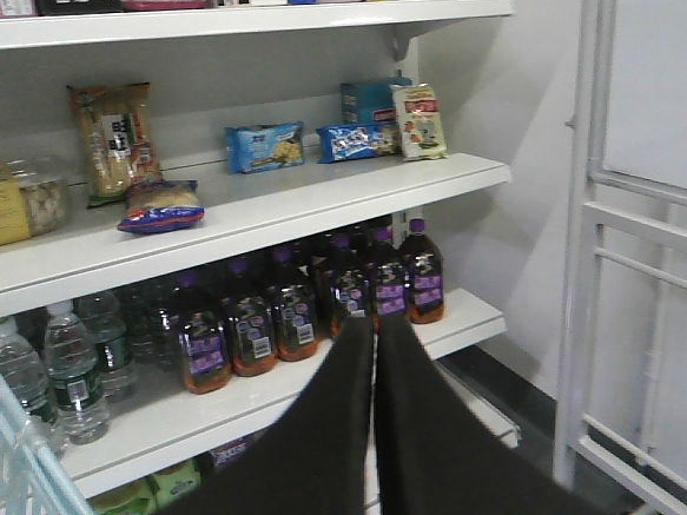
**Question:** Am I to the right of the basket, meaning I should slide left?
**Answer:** yes

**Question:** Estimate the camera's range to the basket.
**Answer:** approximately 34.0 centimeters

